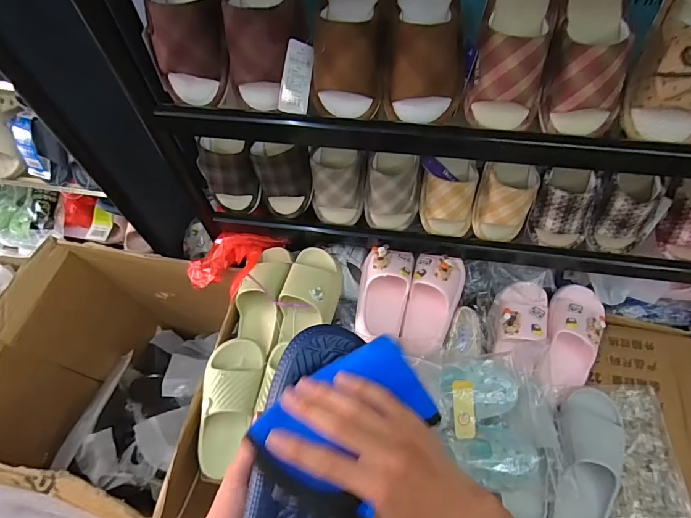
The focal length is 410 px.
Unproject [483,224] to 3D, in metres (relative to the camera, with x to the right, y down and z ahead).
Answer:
(0.256, -0.065, 0.757)

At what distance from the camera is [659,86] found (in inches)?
18.69

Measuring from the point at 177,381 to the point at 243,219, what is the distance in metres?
0.601

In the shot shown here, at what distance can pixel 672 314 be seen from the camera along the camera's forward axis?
2.932 ft

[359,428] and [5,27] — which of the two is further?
[5,27]

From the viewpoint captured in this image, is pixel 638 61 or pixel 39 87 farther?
pixel 39 87

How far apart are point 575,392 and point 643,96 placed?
0.519 m

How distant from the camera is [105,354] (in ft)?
3.802

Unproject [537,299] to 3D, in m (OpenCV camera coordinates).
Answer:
(0.386, 0.082, 0.823)

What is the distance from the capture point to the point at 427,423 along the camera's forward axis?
35.7 centimetres

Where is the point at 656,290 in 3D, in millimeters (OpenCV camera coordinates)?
(638, 65, 836)

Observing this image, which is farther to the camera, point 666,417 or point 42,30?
point 666,417

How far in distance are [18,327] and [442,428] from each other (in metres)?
0.906

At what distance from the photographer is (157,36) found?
54.3 centimetres

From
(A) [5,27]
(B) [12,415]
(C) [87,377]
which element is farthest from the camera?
(C) [87,377]

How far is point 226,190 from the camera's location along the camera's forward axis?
78.5 centimetres

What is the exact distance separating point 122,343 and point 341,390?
3.665 ft

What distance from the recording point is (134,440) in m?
1.098

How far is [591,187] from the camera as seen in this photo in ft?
2.294

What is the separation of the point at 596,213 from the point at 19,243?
1.359 m

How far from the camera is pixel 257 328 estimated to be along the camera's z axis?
0.819 meters

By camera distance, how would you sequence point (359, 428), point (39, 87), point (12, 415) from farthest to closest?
point (12, 415), point (39, 87), point (359, 428)

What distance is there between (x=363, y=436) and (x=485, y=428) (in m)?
0.419
